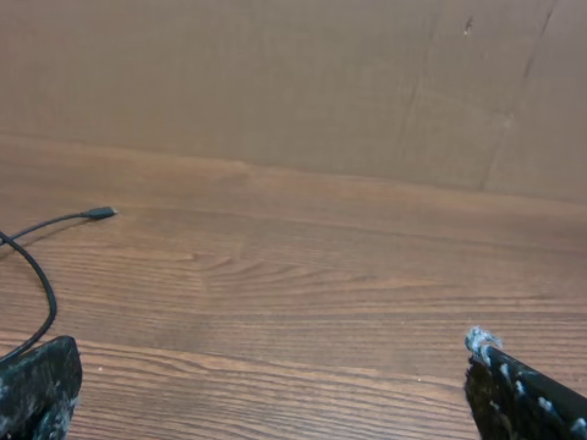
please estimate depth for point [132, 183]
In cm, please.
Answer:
It's about 51.1 cm away.
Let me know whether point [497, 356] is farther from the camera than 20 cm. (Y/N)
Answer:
N
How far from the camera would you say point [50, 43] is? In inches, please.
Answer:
The depth is 21.2 in.
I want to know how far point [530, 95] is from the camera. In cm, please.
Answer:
56.3 cm from the camera.
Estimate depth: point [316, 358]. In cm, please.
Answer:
I'd say 30.3 cm.
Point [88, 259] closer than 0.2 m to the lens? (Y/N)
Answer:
N
